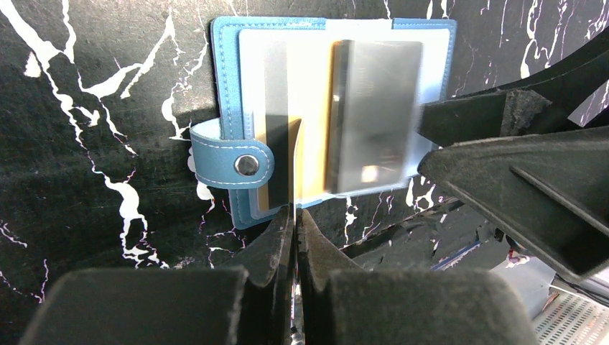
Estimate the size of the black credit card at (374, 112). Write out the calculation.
Physical span ~ 8.5 cm
Edge pixels: (370, 187), (378, 41)
Span in the image = sqrt((378 - 370)**2 + (187 - 41)**2) = 146 px
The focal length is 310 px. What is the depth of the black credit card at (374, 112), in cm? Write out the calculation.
Distance from the camera = focal length * physical span / span in the image = 310 * 8.5 / 146 = 18.0 cm
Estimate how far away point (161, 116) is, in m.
0.13
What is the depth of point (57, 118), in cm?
11.2
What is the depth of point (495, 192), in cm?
13.5
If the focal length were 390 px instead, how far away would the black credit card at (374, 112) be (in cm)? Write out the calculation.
Distance from the camera = focal length * physical span / span in the image = 390 * 8.5 / 146 = 22.7 cm
